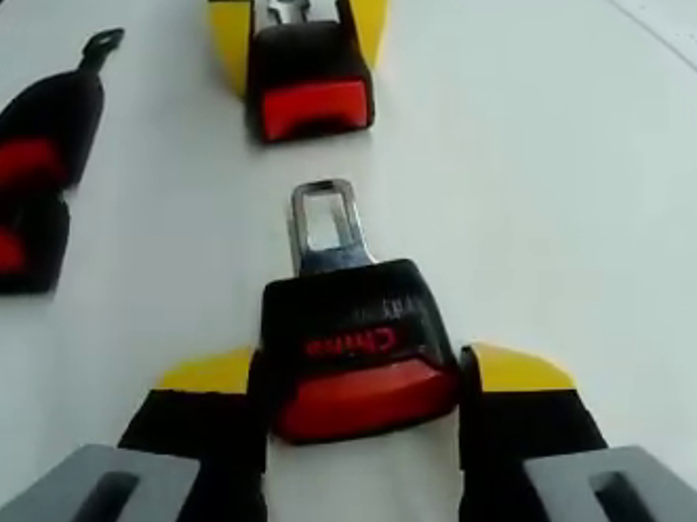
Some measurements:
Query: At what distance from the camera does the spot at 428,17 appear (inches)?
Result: 9.7 in
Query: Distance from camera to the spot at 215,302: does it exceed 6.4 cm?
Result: yes
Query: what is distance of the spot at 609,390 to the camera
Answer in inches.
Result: 4.8 in
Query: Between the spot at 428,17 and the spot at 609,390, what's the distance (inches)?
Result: 9.2 in
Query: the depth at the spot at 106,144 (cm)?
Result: 19.4 cm
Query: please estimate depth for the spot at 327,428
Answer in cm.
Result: 10.8 cm
